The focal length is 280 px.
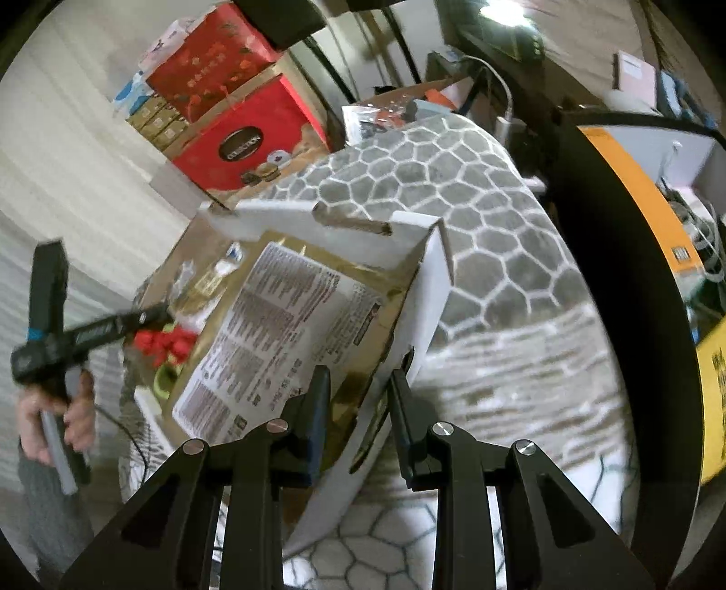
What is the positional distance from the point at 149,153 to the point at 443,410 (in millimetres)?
841

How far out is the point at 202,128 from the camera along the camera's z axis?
519 millimetres

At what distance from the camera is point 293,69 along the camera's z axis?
0.557 m

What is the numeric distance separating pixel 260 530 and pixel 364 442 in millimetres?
82

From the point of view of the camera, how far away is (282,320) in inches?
5.71

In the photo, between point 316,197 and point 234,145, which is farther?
point 234,145

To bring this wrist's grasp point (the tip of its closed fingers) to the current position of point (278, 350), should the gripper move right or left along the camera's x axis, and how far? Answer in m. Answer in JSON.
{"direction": "left", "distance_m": 0.041}

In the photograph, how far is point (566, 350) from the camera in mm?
125

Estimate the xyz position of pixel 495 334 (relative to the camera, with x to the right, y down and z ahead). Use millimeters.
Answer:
(82, 19, 149)

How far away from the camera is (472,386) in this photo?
0.143 m

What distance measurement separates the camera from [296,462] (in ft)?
0.220

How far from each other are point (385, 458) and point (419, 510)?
0.039 meters

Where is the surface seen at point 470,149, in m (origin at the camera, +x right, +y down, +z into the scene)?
(0.105, -0.141, 0.215)

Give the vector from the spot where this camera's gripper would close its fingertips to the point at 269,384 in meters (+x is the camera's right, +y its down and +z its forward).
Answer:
(-0.045, 0.005, 0.003)

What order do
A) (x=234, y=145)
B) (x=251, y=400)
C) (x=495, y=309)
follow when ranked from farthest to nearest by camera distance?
(x=234, y=145) → (x=495, y=309) → (x=251, y=400)

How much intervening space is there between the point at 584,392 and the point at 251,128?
0.678 meters

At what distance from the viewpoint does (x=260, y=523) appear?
43 mm

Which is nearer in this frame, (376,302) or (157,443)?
(376,302)

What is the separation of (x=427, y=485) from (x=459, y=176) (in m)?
0.221

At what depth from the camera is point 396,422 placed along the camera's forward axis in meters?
0.089

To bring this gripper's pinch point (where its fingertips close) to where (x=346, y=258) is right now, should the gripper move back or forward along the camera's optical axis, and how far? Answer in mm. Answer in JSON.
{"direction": "forward", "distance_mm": 28}

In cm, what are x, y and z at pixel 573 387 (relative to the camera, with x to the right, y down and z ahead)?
(12.1, 4.8, 11.5)

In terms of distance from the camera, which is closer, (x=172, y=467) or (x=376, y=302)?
(x=172, y=467)

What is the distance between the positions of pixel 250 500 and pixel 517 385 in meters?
0.141

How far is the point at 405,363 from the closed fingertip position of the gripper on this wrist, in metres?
0.024

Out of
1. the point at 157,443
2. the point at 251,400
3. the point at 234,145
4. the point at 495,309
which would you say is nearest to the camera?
the point at 251,400

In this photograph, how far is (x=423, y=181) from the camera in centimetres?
22.0
